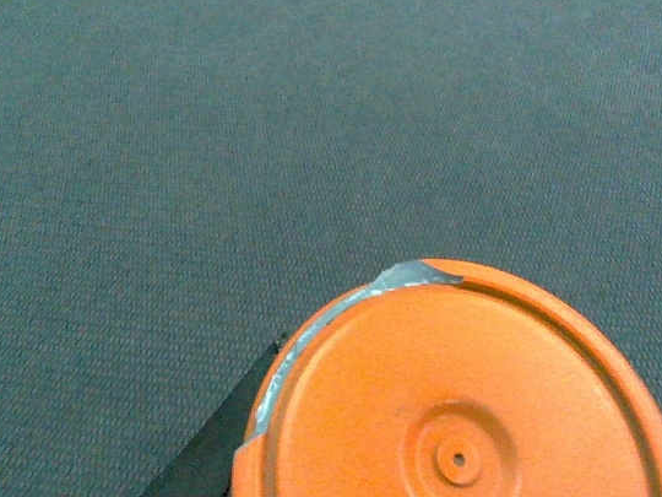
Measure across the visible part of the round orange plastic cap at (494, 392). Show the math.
Actual size ≈ 5.0 cm
Endpoints: (258, 392), (649, 392)
Size in pixels = 649 - 258 = 391 px
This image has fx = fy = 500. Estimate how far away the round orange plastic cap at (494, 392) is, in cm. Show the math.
Depth = focal length * actual size / size in pixels = 500 * 5.0 / 391 = 6.4 cm
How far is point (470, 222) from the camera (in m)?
0.162
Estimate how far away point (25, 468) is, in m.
0.119
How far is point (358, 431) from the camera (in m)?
0.061
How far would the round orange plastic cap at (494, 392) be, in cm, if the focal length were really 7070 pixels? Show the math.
Depth = focal length * actual size / size in pixels = 7070 * 5.0 / 391 = 90.4 cm
